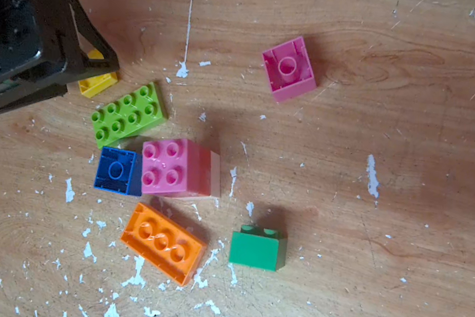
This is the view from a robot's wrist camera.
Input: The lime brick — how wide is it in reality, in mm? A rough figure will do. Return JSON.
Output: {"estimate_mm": 34}
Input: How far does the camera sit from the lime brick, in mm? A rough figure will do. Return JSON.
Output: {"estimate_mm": 290}
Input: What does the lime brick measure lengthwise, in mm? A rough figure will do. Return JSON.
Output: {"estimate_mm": 61}
